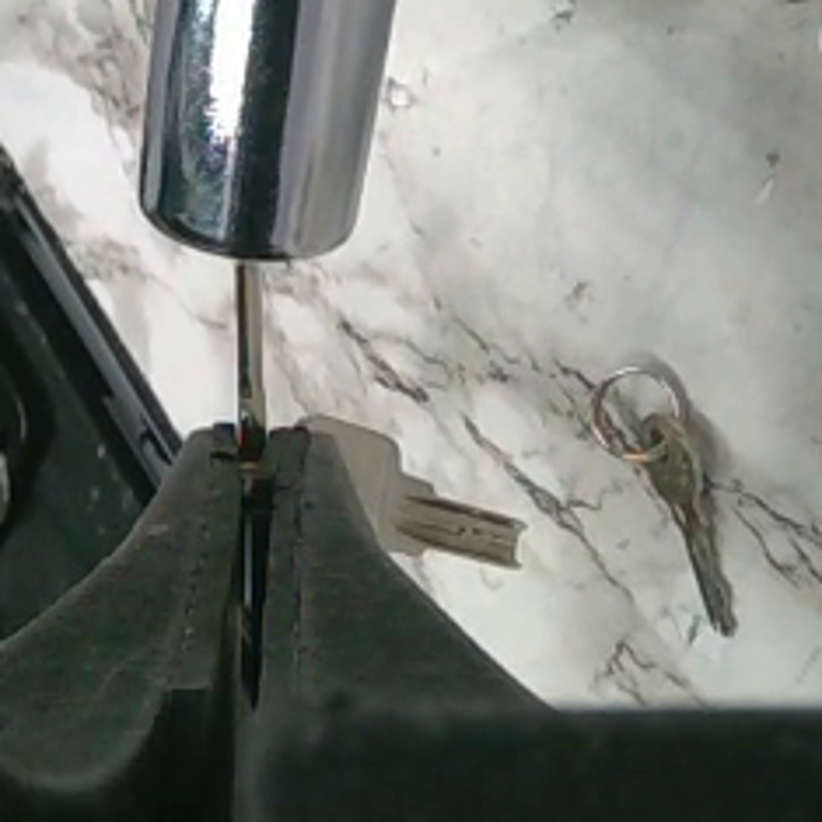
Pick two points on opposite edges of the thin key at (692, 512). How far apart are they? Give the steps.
True span: about 3.2 cm
Edges: (652, 414), (733, 608)
Span in the image = sqrt((733 - 652)^2 + (608 - 414)^2) = 210 px
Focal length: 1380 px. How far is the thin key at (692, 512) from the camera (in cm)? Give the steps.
Depth = focal length * true span / span in the image = 1380 * 3.2 / 210 = 21.0 cm
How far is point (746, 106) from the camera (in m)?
0.20
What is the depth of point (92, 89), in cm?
36.7
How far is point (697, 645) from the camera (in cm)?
21.5
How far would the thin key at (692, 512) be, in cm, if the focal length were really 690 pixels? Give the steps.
Depth = focal length * true span / span in the image = 690 * 3.2 / 210 = 10.5 cm
